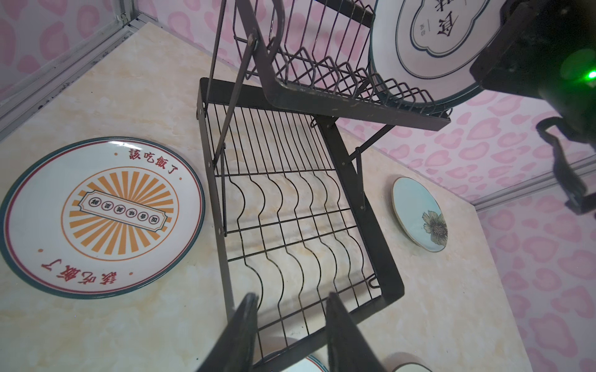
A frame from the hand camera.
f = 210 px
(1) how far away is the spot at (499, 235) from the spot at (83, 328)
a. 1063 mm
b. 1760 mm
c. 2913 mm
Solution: a.
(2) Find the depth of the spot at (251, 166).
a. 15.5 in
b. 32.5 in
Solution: a.
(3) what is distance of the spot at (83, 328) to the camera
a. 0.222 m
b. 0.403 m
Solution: a.
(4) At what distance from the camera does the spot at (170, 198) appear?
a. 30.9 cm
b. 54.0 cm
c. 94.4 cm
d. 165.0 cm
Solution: a.
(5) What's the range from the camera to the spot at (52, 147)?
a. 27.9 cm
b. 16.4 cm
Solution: a.
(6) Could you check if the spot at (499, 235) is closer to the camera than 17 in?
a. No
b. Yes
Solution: a.
